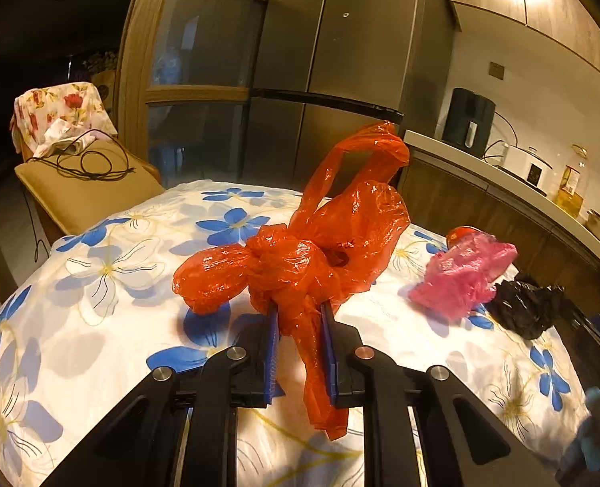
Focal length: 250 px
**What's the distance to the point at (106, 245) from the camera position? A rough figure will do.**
about 20 centimeters

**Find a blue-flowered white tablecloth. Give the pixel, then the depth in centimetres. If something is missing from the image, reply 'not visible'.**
(101, 305), 14 centimeters

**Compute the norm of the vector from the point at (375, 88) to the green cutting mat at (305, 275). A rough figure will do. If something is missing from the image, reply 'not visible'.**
not visible

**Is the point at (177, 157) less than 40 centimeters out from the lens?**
no

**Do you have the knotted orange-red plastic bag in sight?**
yes

